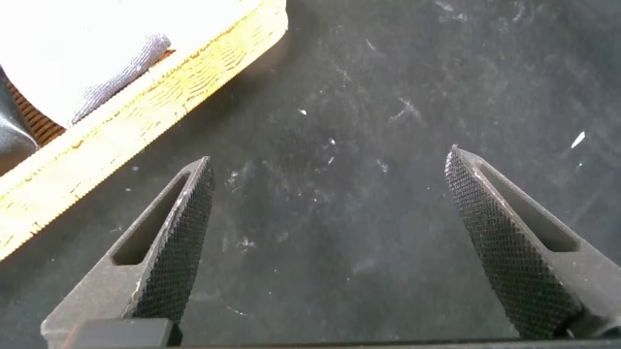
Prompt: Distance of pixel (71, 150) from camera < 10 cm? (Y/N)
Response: N

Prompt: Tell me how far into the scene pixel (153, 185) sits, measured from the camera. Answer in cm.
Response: roughly 24.7 cm

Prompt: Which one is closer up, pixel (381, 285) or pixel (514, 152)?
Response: pixel (381, 285)

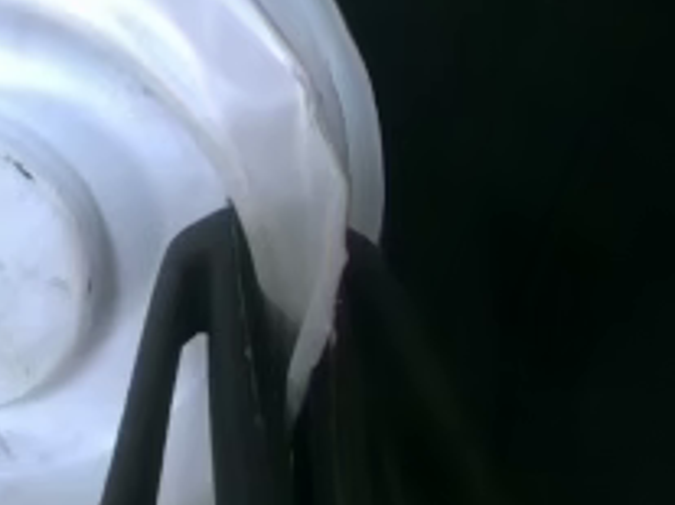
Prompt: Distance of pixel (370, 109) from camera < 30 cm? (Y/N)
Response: Y

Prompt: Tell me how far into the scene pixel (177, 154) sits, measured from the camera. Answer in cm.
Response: roughly 12.4 cm

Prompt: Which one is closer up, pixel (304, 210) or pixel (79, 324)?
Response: pixel (304, 210)

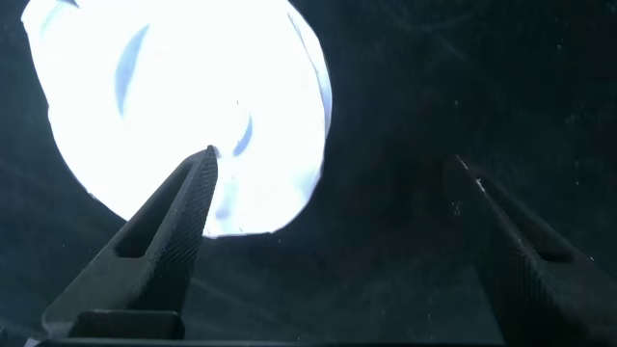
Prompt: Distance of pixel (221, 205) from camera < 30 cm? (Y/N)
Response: Y

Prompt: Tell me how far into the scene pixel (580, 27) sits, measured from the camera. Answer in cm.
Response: roughly 11.1 cm

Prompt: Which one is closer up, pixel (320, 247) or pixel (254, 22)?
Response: pixel (254, 22)

